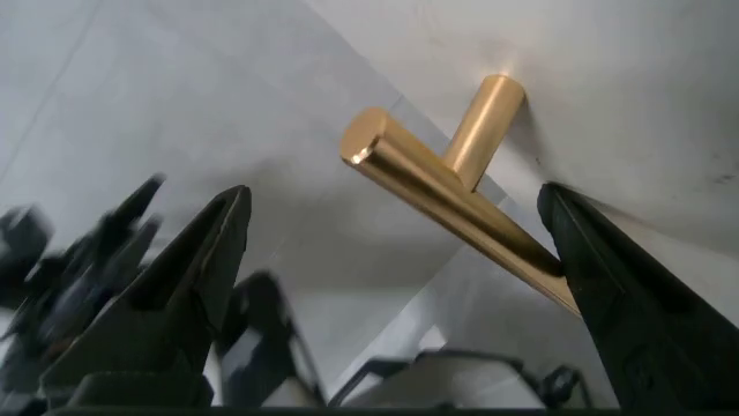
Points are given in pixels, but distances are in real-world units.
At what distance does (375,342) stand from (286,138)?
0.649 meters

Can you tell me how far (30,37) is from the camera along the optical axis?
43.9 cm

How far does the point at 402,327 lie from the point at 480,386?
46.0cm

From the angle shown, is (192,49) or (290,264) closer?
(192,49)

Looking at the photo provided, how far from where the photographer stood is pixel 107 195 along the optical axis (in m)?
0.567

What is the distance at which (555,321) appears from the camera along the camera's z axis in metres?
0.699

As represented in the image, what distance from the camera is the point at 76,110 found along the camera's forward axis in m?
0.491

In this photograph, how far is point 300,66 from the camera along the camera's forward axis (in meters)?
0.538

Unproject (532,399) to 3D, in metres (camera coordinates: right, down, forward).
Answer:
(0.202, 0.240, 0.464)

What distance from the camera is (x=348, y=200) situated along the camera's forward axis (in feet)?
2.320

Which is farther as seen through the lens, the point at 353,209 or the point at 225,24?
the point at 353,209

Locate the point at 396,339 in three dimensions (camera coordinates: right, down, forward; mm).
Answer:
(69, 340, 959)

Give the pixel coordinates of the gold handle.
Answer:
(449, 214)

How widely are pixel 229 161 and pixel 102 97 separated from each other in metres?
0.179

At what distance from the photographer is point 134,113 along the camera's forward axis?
512 millimetres

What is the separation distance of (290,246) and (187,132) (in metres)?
0.283

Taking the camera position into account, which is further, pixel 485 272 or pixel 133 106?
pixel 485 272

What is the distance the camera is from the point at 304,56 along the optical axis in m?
0.531
